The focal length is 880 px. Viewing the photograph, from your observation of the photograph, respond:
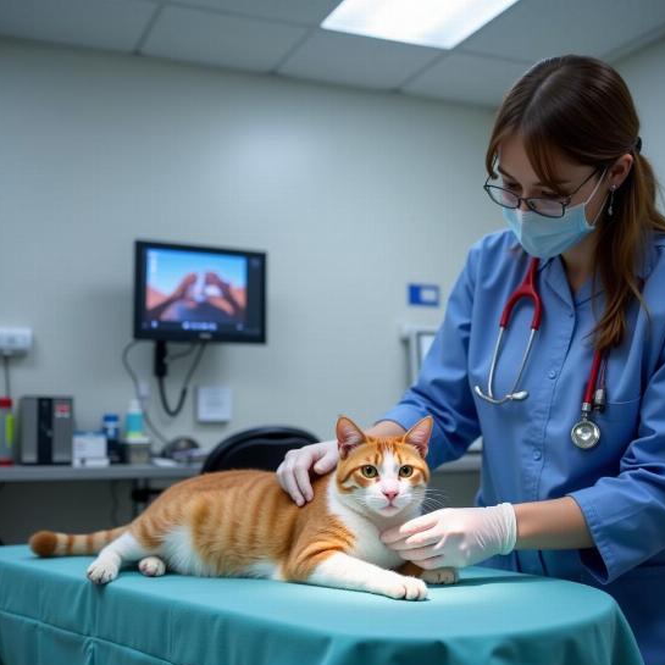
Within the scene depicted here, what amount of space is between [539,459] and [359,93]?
328 cm

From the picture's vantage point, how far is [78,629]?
126 cm

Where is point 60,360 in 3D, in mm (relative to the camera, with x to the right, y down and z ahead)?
(-1130, 117, 3638)

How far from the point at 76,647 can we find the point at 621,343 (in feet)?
2.97

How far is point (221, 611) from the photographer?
1.01 meters

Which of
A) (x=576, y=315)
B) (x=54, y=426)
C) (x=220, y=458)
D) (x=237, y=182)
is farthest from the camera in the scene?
(x=237, y=182)

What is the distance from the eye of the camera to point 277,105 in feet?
13.5

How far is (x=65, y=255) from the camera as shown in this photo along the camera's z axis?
3.68m

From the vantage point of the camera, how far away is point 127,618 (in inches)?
46.0

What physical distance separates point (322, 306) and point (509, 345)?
2.73m

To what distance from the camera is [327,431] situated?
13.5 ft

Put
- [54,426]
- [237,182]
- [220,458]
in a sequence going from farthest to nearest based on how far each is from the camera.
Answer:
[237,182] > [54,426] > [220,458]

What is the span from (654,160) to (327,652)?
3410 millimetres

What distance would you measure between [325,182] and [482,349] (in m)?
2.83

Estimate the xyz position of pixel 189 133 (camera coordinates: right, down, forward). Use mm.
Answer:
(-643, -896, 3947)

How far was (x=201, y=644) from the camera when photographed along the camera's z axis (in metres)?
1.03

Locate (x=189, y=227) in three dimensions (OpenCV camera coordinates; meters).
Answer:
(-0.64, -0.47, 3.91)

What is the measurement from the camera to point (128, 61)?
12.7 ft

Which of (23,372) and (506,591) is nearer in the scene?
(506,591)

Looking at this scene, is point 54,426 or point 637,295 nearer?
point 637,295

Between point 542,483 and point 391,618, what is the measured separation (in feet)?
1.51

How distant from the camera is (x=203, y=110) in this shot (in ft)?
13.1
